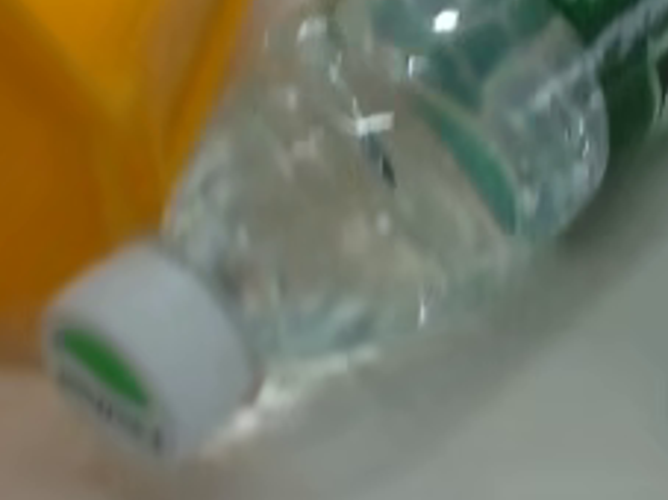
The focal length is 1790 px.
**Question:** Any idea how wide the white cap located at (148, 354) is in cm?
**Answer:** 3.2

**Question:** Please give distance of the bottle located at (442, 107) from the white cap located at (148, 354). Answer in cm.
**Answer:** 6.7

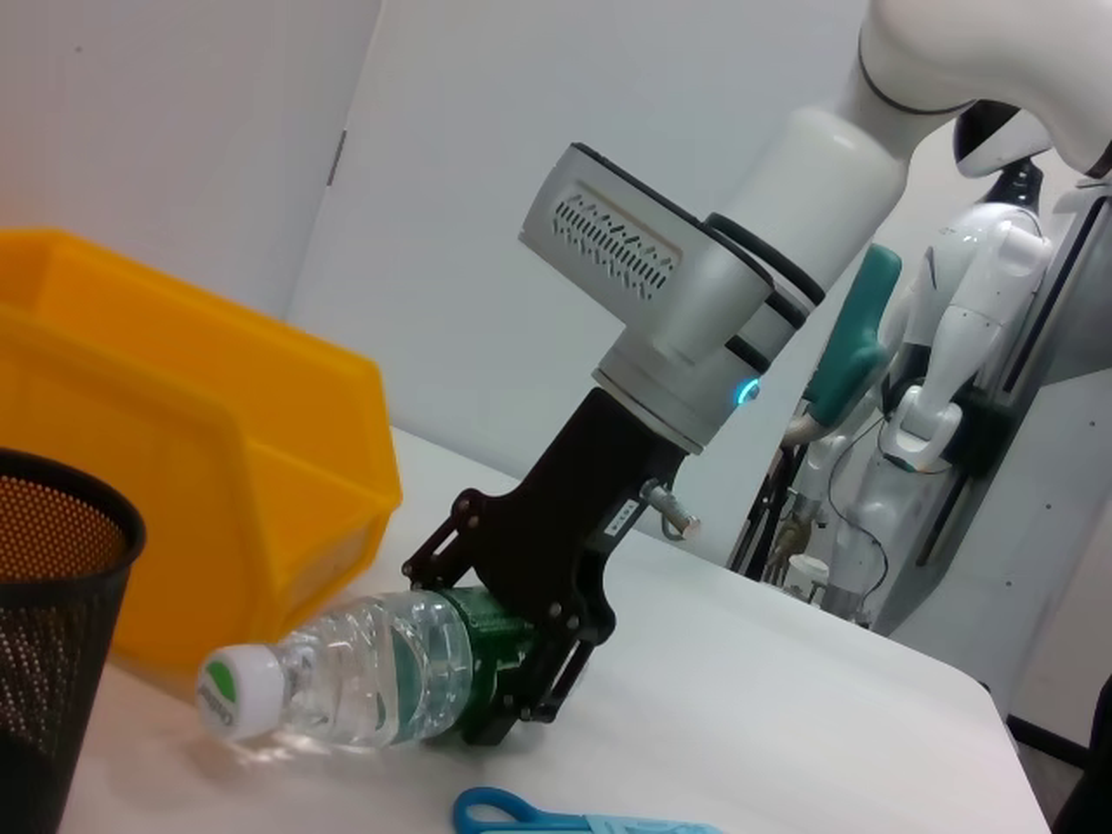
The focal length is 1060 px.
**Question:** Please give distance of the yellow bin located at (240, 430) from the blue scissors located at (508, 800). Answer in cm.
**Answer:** 17.8

